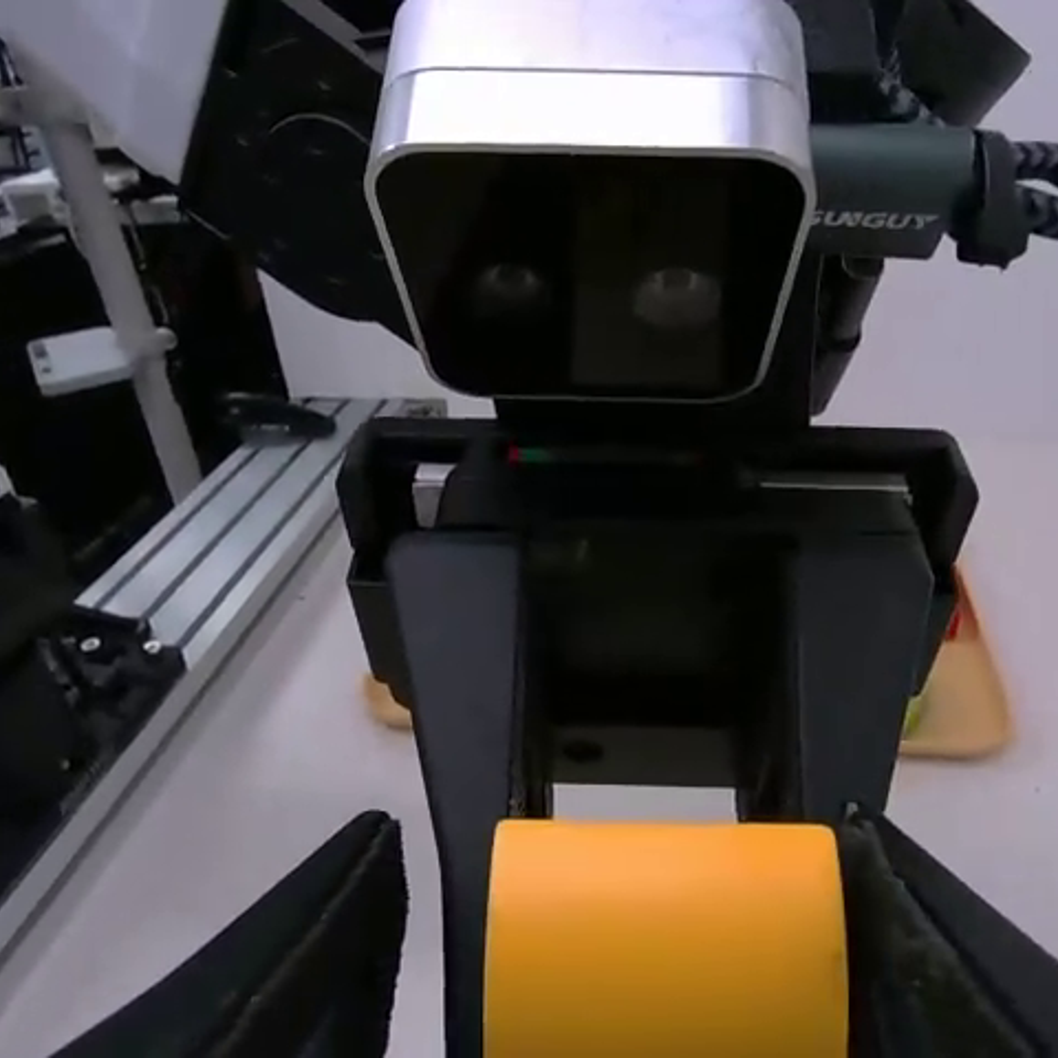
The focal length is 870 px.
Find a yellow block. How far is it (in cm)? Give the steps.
Pixel: (642, 937)
Endpoints: (488, 938), (843, 938)
Size in the image = 843 - 488 = 355 px
Actual size ≈ 3.1 cm
Depth = focal length · actual size / size in the image = 870 · 3.1 / 355 = 7.6 cm
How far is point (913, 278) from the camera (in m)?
0.722
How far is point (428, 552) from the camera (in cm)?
12.1
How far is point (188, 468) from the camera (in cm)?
115.3
